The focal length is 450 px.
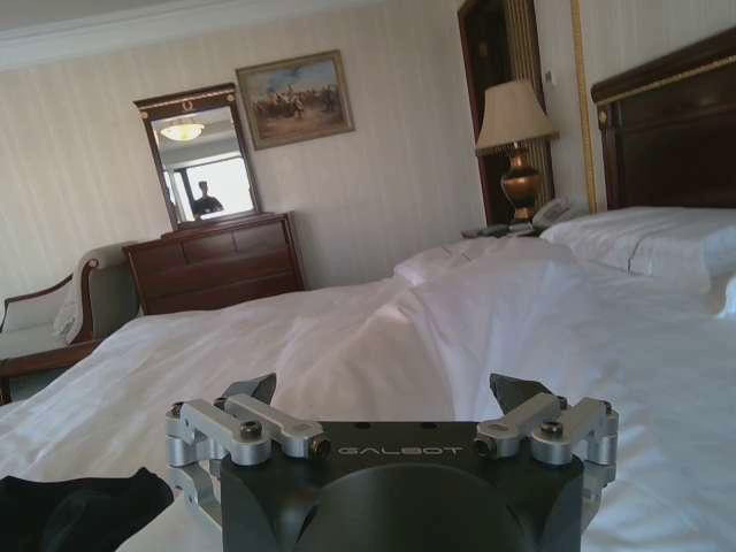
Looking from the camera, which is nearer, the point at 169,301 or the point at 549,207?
the point at 549,207

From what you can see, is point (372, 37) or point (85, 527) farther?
point (372, 37)

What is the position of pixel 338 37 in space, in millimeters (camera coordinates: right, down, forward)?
(-174, -1825, 3368)

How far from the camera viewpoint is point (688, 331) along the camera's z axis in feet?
2.84

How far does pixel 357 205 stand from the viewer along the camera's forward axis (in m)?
3.62

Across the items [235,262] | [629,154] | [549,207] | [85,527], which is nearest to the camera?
[85,527]

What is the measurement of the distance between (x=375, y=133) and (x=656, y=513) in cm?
343.4

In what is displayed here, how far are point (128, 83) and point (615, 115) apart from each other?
3.24m

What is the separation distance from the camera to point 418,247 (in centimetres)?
371.1

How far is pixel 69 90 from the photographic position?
328.7 cm

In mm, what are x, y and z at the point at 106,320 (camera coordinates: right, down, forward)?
(-1745, 276, 3062)

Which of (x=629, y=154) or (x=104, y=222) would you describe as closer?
(x=629, y=154)

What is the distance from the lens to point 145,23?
3.24m

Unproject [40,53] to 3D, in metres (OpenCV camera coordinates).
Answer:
(-2.312, -1.634, 3.223)

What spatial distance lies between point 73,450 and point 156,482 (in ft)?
0.95

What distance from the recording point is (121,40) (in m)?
3.25

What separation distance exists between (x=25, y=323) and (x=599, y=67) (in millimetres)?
4100

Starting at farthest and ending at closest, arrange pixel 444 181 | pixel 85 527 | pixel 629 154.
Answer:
pixel 444 181, pixel 629 154, pixel 85 527

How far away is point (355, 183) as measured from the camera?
3.58 meters

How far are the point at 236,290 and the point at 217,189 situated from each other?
863 millimetres

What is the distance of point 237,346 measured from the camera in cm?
116.3

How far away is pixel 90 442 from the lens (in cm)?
78.8

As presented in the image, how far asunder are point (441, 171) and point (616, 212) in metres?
2.04
